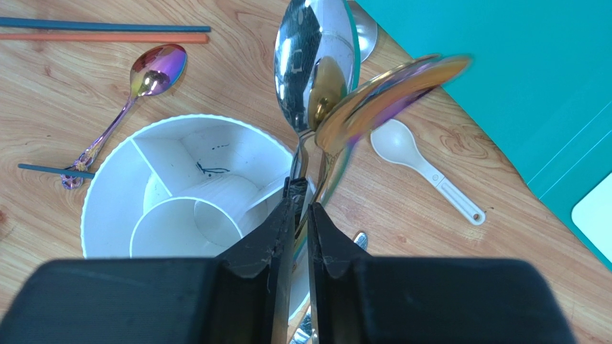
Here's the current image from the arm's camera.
<question>What's the distance from the claw tips to the white ceramic spoon near (423, 165)? No need to be exact.</question>
<answer>6 inches</answer>
<question>Does the silver spoon near (312, 65) lie closer than 2 inches to the tips of the claw?</question>
<answer>no</answer>
<question>Which is closer, the round white holder near (90, 208) or the blurred iridescent gold spoon near (387, 93), to the gripper fingertips?</question>
<answer>the blurred iridescent gold spoon</answer>
